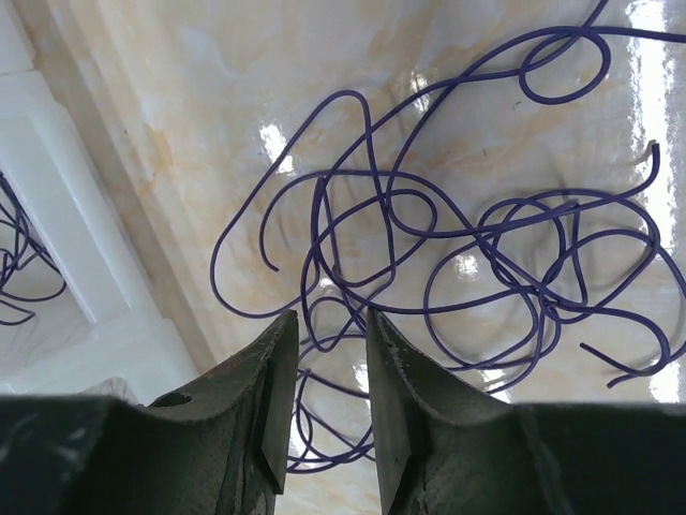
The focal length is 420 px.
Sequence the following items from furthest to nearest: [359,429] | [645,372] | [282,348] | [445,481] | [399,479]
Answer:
[359,429]
[645,372]
[282,348]
[399,479]
[445,481]

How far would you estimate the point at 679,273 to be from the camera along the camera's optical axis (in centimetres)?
13.8

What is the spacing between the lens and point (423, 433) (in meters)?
0.06

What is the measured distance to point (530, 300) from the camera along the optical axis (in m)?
0.16

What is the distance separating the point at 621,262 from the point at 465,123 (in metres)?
0.07

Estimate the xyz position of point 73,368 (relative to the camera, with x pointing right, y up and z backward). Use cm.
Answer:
(-12.3, -4.9, -18.9)

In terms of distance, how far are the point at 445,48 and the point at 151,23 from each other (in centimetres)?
11.5

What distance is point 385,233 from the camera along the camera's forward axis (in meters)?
0.17

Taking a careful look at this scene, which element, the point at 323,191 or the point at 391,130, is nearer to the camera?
the point at 391,130

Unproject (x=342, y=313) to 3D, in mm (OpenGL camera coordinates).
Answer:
(0, -25, -197)

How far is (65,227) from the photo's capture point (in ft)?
0.58

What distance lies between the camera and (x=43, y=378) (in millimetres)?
184

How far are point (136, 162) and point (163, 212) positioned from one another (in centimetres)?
2.6

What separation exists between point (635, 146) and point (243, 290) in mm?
171

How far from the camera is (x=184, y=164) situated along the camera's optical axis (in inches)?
7.47

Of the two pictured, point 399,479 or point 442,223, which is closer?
point 399,479

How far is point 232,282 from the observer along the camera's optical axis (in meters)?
0.21

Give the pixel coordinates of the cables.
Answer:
(450,247)
